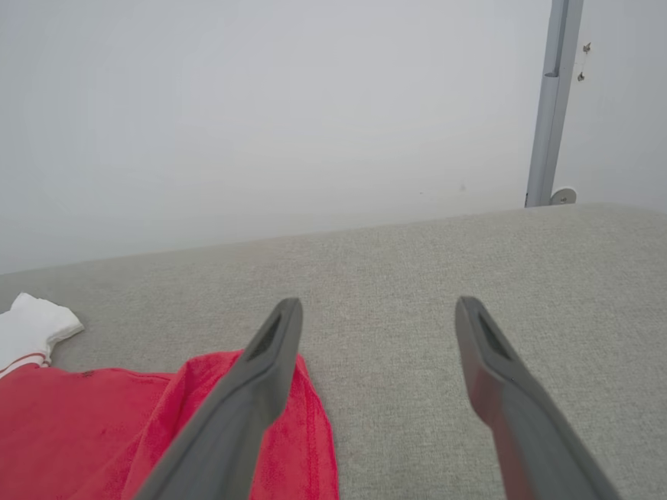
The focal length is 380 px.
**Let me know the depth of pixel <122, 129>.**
Looks like 55.9cm.

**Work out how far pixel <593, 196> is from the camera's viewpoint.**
It's about 66.0cm away.

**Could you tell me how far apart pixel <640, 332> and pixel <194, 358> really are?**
They're about 34.1cm apart.

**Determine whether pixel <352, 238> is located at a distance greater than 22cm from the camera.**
Yes.

